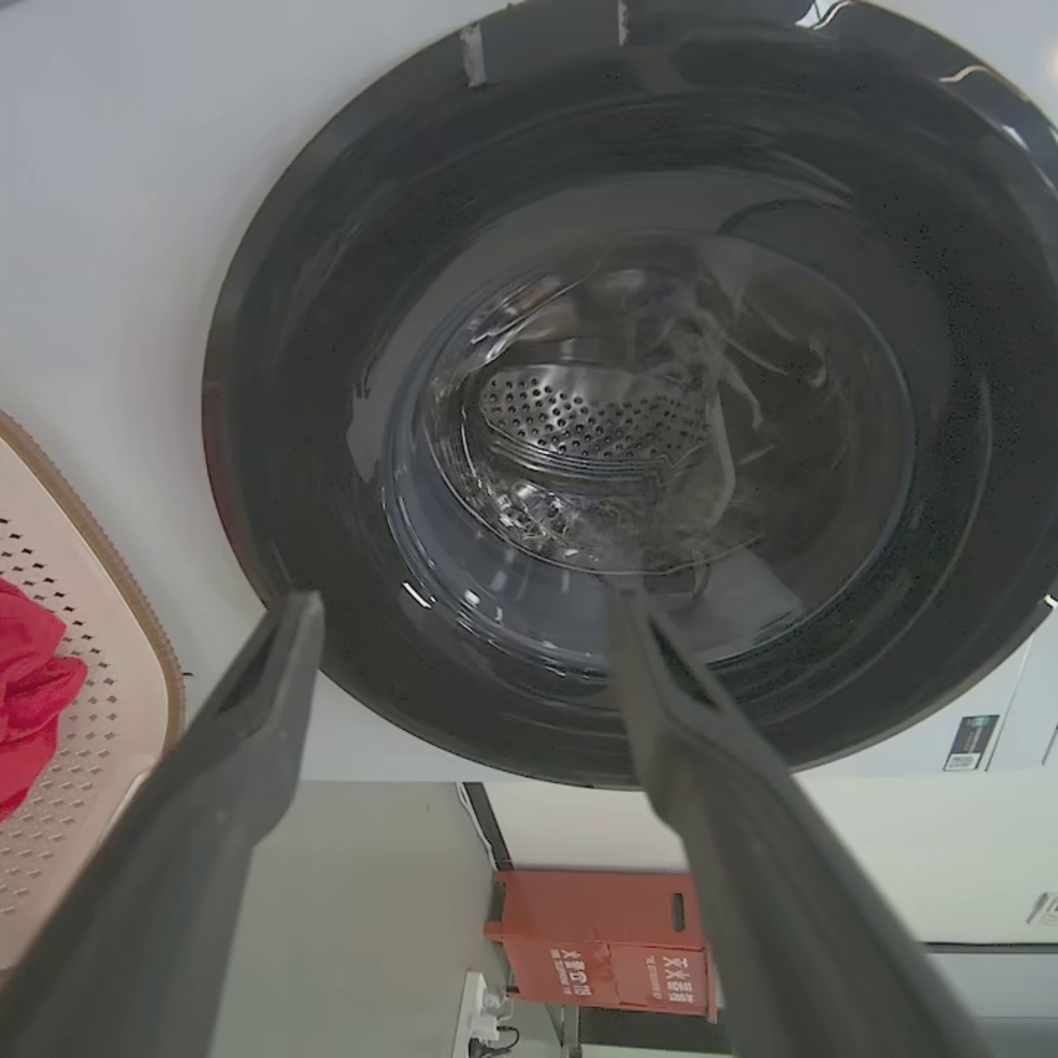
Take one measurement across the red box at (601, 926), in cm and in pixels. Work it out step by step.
Real span ≈ 29.6 cm
Endpoints: (600, 1007), (603, 872)
Span in pixels = √((603 − 600)² + (1007 − 872)²) = 135 px
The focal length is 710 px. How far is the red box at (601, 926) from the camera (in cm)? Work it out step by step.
Distance = focal length × real span ÷ span in pixels = 710 × 29.6 ÷ 135 = 155.7 cm
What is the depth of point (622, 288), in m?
0.36
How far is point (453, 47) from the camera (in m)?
0.27
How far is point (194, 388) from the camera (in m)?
0.42
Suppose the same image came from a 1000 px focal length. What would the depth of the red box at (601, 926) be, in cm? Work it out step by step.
Distance = focal length × real span ÷ span in pixels = 1000 × 29.6 ÷ 135 = 219.3 cm
